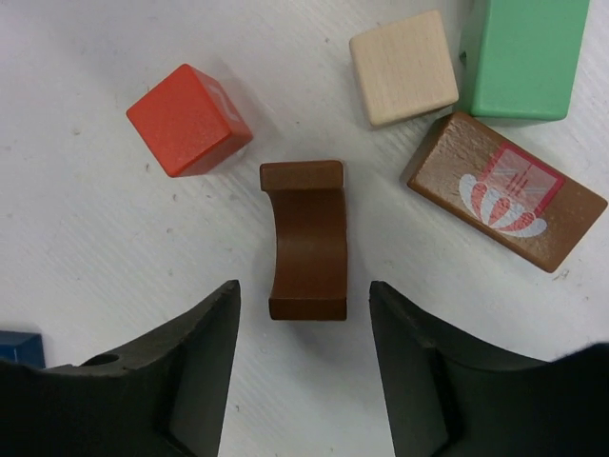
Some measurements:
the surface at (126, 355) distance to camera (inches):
3.0
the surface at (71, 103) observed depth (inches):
6.4
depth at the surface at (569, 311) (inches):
6.1
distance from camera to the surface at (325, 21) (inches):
5.6
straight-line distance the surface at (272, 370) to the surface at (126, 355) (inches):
4.4
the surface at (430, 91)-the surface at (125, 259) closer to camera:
surface at (430, 91)
